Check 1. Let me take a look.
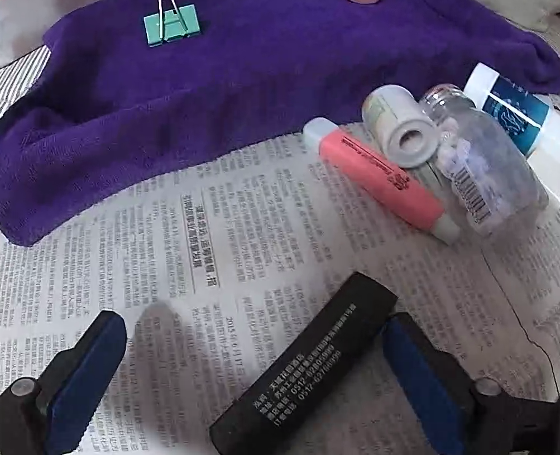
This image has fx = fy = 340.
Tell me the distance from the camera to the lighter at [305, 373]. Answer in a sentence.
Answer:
The lighter at [305, 373] is at a depth of 10.1 cm.
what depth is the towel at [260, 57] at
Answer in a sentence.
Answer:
The towel at [260, 57] has a depth from the camera of 20.6 cm.
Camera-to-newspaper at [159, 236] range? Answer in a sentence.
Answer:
As far as I can tell, the newspaper at [159, 236] is 14.5 cm from the camera.
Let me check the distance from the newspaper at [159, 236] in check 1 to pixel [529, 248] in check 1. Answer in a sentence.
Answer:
The actual distance between the newspaper at [159, 236] in check 1 and pixel [529, 248] in check 1 is close to 17.4 cm.
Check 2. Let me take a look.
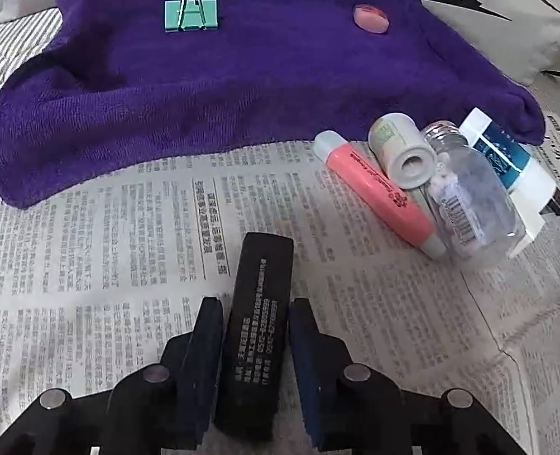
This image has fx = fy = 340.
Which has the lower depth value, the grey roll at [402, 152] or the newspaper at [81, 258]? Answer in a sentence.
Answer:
Depth-wise, of the grey roll at [402, 152] and the newspaper at [81, 258], the nearer is the newspaper.
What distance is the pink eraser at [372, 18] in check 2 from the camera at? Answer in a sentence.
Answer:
In camera coordinates, the pink eraser at [372, 18] in check 2 has a depth of 27.0 cm.
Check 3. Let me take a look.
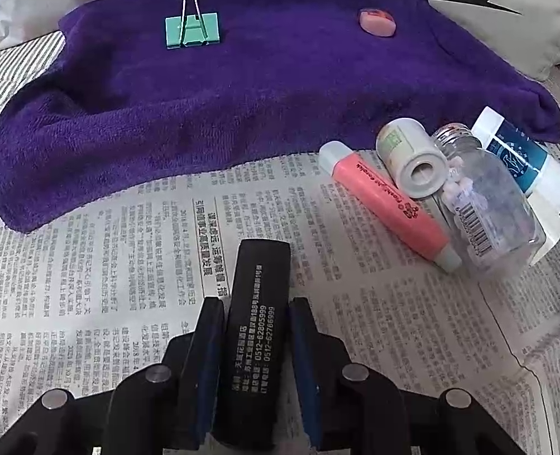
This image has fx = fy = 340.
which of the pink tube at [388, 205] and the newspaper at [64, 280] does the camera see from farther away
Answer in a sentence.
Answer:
In this photo, of the pink tube at [388, 205] and the newspaper at [64, 280], the more distant one is the pink tube.
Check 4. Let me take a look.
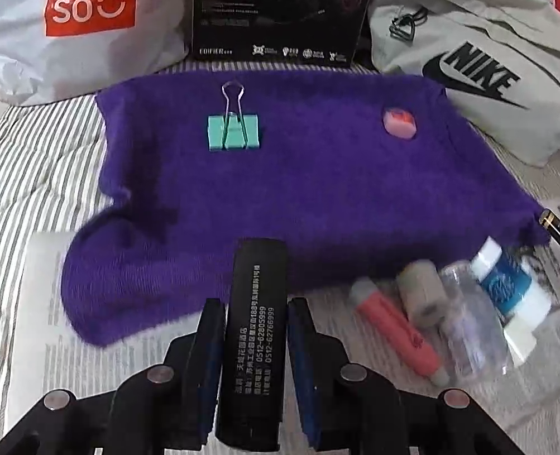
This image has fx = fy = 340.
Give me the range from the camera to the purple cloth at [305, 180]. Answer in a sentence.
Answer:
The purple cloth at [305, 180] is at a depth of 26.5 cm.
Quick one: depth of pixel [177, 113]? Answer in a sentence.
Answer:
The estimated depth of pixel [177, 113] from the camera is 28.2 cm.
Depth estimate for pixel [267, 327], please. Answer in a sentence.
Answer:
Along the camera's viewing axis, pixel [267, 327] is 11.4 cm out.
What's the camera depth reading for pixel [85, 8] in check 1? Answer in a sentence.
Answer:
Pixel [85, 8] in check 1 sits 22.5 cm from the camera.
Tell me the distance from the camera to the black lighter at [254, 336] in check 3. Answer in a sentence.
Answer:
Seen from the camera, the black lighter at [254, 336] in check 3 lies at a depth of 11.2 cm.
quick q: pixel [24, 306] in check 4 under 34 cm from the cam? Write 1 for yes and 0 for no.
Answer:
1
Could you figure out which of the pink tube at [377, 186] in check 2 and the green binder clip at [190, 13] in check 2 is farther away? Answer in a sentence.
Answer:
In terms of distance to the camera, between the pink tube at [377, 186] in check 2 and the green binder clip at [190, 13] in check 2 the larger belongs to the green binder clip.
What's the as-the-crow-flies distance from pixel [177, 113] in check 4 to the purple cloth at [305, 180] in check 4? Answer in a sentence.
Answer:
A straight line from pixel [177, 113] in check 4 to the purple cloth at [305, 180] in check 4 would be 12.8 cm long.
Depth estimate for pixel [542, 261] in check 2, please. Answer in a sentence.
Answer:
Along the camera's viewing axis, pixel [542, 261] in check 2 is 17.3 cm out.
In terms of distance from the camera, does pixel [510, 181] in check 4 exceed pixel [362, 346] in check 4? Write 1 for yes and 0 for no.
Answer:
1
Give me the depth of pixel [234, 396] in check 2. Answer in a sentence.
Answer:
The z-distance from the camera to pixel [234, 396] in check 2 is 10.0 cm.
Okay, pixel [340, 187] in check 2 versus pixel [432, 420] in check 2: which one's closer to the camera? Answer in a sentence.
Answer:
Measured from the camera, the closer of pixel [340, 187] in check 2 and pixel [432, 420] in check 2 is pixel [432, 420] in check 2.
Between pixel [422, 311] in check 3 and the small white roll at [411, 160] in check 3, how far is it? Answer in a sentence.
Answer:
distance from the small white roll at [411, 160] in check 3 to pixel [422, 311] in check 3 is roughly 6.7 cm
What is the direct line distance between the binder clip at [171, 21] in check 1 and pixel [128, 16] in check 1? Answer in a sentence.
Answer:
The vector from the binder clip at [171, 21] in check 1 to pixel [128, 16] in check 1 has a length of 5.8 cm.
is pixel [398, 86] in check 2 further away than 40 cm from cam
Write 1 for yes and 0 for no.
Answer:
0
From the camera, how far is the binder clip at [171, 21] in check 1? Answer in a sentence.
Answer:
The distance from the camera to the binder clip at [171, 21] in check 1 is 22.0 cm.
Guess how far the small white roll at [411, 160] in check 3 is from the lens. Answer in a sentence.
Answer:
The depth of the small white roll at [411, 160] in check 3 is 14.7 cm.
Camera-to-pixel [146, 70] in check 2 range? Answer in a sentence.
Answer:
The distance from the camera to pixel [146, 70] in check 2 is 19.3 cm.
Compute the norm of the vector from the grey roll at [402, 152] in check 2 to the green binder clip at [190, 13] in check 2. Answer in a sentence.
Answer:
The distance of the grey roll at [402, 152] in check 2 from the green binder clip at [190, 13] in check 2 is about 19.3 cm.
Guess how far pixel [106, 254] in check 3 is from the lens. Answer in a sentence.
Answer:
Measured from the camera, pixel [106, 254] in check 3 is 13.4 cm away.
